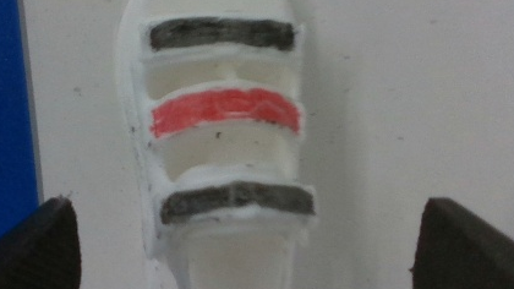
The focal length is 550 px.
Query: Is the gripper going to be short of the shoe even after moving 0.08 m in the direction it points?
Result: nope
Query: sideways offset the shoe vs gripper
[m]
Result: 0.006 m left
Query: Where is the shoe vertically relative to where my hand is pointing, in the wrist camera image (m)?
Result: 0.016 m up
